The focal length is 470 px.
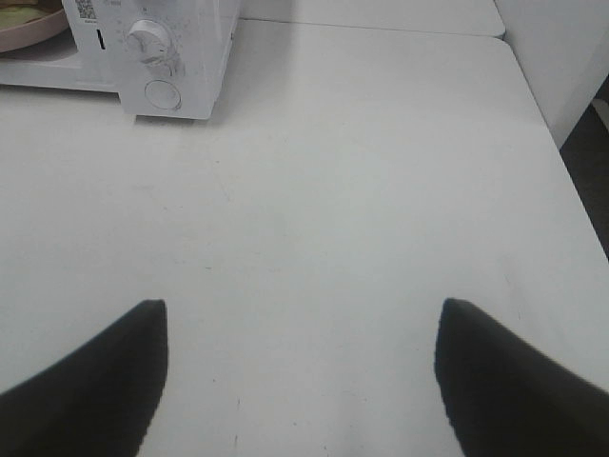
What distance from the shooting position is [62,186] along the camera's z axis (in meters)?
0.469

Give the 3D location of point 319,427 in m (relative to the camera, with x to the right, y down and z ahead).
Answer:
(0.011, 0.153, 0.339)

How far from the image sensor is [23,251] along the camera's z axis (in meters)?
0.418

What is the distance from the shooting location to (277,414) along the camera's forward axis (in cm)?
34.3

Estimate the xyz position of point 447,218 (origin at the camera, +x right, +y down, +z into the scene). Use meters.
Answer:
(0.141, 0.008, 0.470)

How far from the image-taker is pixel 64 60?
52.3 cm

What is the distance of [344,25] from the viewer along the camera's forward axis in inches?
27.25

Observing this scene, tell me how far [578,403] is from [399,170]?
1.457ft

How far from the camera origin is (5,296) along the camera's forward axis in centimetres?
39.1

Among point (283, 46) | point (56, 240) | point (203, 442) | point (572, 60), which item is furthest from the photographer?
point (283, 46)

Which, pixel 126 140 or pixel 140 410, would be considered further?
pixel 126 140

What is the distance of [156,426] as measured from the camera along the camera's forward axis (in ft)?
1.100

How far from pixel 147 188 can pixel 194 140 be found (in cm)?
8.1

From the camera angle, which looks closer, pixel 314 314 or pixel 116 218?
pixel 314 314

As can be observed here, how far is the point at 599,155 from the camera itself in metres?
1.636

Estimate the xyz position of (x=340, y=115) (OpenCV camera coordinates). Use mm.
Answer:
(43, -112, 562)

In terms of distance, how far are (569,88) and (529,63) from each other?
11.0cm

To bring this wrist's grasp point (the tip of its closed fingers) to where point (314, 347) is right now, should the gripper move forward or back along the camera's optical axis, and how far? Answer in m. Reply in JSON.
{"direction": "forward", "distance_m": 0.256}

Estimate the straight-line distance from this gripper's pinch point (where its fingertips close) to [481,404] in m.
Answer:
0.043

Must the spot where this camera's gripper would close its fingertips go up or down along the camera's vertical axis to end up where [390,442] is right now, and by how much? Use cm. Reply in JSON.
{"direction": "down", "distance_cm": 13.1}

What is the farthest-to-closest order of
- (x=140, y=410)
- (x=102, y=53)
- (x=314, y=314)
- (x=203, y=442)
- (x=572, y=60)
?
(x=572, y=60)
(x=102, y=53)
(x=314, y=314)
(x=203, y=442)
(x=140, y=410)

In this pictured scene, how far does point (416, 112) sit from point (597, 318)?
290 mm

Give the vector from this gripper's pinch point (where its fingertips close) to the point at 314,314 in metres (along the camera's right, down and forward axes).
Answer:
(0.008, 0.055, 0.274)

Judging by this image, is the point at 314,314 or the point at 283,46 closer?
the point at 314,314

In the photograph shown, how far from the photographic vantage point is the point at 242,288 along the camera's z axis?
0.406 metres

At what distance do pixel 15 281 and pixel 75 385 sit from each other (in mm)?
382

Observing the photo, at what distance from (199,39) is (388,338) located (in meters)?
0.314
